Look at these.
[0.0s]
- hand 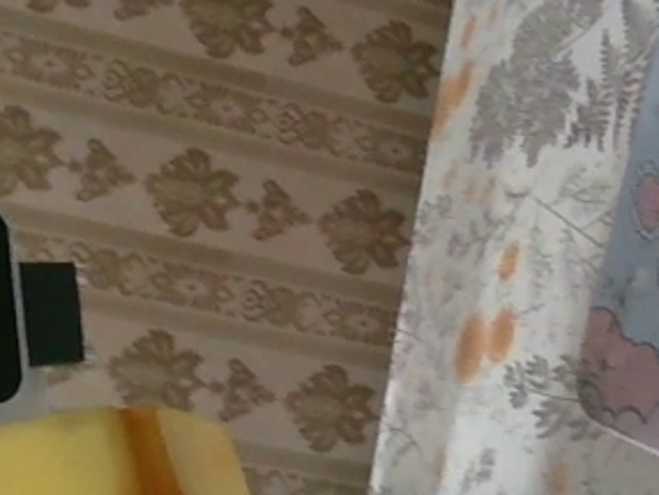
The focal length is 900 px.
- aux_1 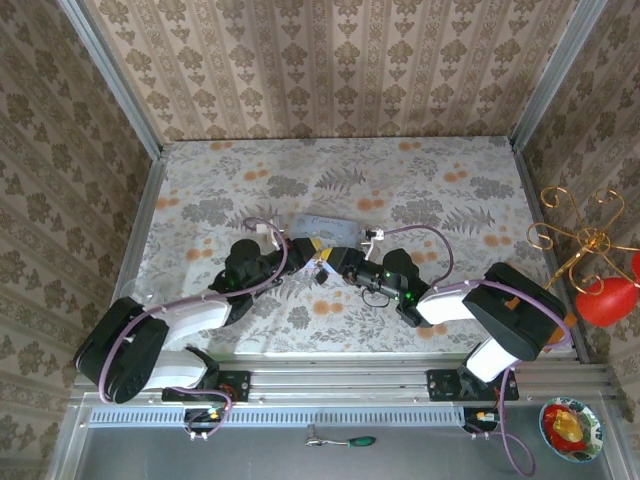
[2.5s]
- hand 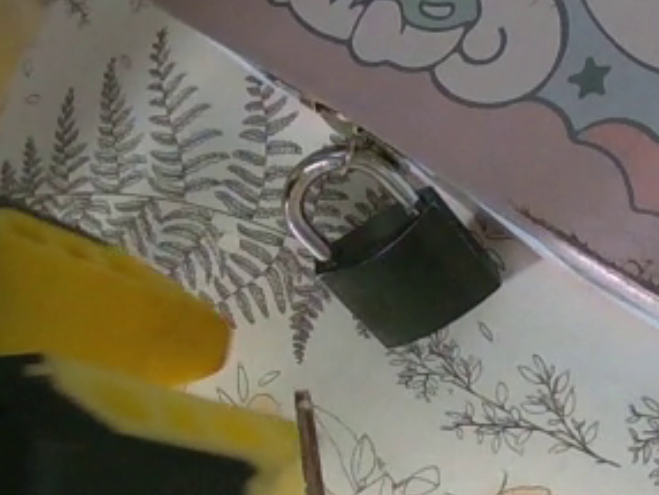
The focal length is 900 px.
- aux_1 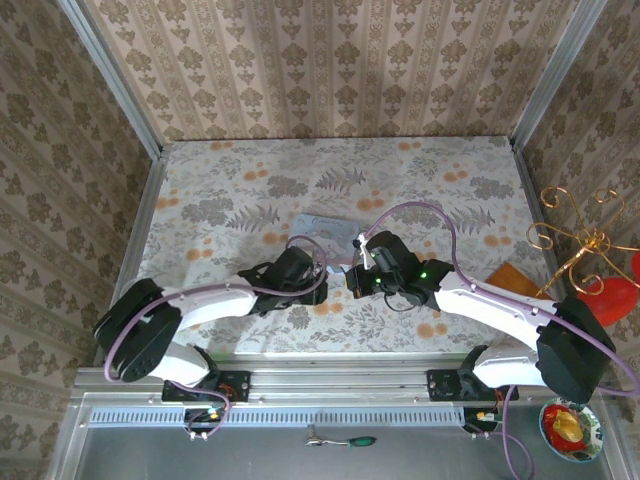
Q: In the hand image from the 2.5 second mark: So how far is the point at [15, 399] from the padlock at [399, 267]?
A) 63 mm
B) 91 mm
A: B
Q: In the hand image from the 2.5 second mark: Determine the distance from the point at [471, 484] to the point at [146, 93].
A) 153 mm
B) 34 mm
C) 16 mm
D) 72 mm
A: A
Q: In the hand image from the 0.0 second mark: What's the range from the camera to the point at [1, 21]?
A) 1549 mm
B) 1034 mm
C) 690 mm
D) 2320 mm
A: C
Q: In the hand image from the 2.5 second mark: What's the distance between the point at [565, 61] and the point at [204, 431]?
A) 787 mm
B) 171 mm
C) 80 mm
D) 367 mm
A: C
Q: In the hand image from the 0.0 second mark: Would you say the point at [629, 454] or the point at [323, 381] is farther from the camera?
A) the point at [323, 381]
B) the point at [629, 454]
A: A
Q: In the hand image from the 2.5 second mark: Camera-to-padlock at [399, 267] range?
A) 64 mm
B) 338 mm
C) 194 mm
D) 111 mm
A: C
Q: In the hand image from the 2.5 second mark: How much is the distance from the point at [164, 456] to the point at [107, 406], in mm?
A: 12 mm
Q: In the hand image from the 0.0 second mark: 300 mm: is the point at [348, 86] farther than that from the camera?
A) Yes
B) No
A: A
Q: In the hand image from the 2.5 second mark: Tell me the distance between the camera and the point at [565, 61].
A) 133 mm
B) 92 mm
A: A
